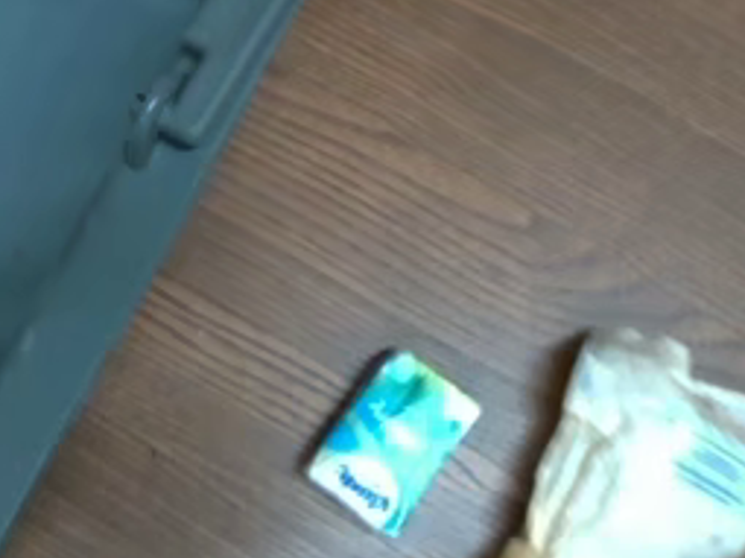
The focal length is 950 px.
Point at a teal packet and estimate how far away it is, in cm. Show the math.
Position in the image: (407, 419)
Endpoints: (348, 506), (436, 375)
Size in the image = √((436 - 348)² + (506 - 375)²) = 158 px
Physical size ≈ 7.2 cm
Depth = focal length × physical size / size in the image = 950 × 7.2 / 158 = 43.3 cm
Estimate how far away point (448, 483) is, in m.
0.468
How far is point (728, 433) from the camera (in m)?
0.471
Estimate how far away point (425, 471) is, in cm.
43.6
